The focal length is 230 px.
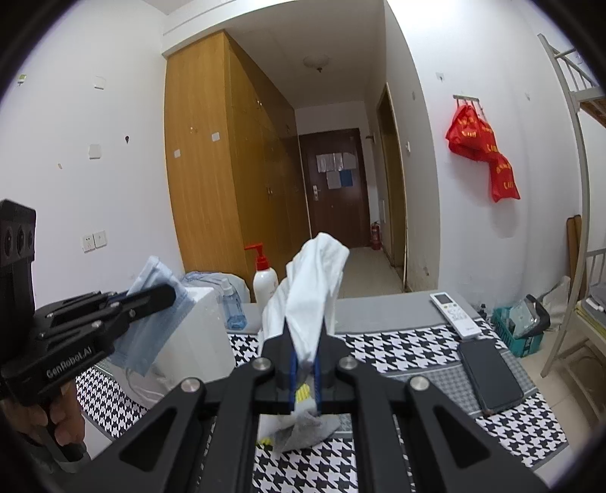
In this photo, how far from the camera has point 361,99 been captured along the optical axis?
10.319 ft

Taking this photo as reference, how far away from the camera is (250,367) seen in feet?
0.251

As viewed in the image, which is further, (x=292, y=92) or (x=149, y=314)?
(x=292, y=92)

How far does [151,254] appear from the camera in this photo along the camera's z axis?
1360 mm

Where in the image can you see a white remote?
(456, 313)

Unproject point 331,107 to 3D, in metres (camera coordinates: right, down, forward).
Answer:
(0.481, -2.573, 3.340)

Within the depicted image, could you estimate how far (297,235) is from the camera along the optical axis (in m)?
3.099

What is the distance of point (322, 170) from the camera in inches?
145.60

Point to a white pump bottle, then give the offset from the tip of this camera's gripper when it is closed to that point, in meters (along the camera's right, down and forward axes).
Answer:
(264, 279), offset (-0.078, 0.005, 0.325)

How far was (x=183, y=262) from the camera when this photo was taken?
1699 millimetres

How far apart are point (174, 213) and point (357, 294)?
6.023 feet

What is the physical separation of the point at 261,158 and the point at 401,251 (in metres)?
1.949

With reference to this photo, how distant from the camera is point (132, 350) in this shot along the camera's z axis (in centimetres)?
12.7

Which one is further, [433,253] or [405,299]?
[433,253]

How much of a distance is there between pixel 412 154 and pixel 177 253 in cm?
196.8

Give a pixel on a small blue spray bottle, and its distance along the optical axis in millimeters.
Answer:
(235,307), 522 millimeters

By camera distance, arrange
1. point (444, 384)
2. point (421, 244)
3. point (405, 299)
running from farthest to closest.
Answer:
point (421, 244) → point (405, 299) → point (444, 384)

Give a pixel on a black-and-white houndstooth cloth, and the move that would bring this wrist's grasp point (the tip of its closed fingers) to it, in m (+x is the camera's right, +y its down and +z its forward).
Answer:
(417,349), offset (0.206, 0.129, 0.234)

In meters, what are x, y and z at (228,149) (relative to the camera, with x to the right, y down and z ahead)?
(-0.500, -0.722, 1.377)

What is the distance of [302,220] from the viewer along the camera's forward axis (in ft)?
11.646

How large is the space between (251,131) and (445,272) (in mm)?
1829

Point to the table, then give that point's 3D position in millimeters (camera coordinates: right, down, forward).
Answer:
(398, 315), at (216, 130, 487)

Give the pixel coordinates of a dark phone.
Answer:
[489,374]
